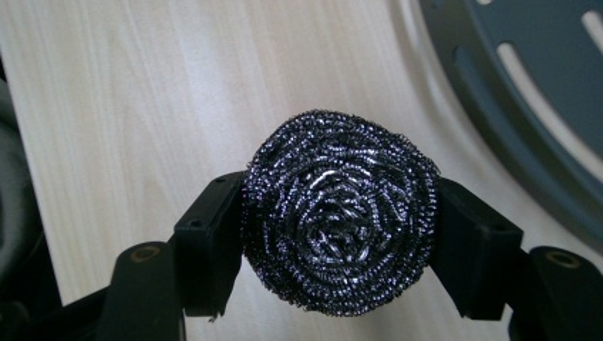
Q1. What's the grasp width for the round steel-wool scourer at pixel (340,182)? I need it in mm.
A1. 45 millimetres

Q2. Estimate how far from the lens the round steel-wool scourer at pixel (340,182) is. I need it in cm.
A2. 6.6 centimetres

